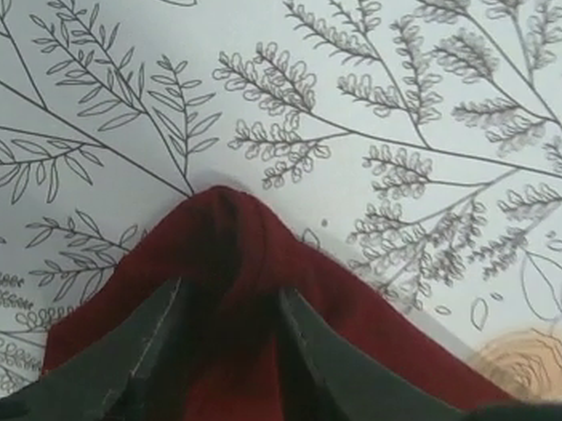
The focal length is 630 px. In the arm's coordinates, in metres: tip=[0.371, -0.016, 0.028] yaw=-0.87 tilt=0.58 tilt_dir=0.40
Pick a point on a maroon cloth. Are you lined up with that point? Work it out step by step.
Maroon cloth: at (220, 240)
Going straight down, the gripper lands at: (228, 297)
Gap right in the image ≈ -0.001 m
Gap up in the image ≈ 0.013 m
Image right, in the arm's axes = (cos(yaw), sin(yaw)) = (cos(-0.87), sin(-0.87)) = (0.645, -0.764)
Image up, in the arm's axes = (-sin(yaw), cos(yaw)) = (0.764, 0.645)
Move = gap right · image right + gap up · image up = -0.001 · (0.645, -0.764) + 0.013 · (0.764, 0.645) = (0.009, 0.009) m
Target = tip + move = (0.371, -0.016) + (0.009, 0.009) = (0.380, -0.007) m
Length of the move = √(0.009² + 0.009²) = 0.013 m
Lined up (within 0.02 m)? 0.013 < 0.02, so yes
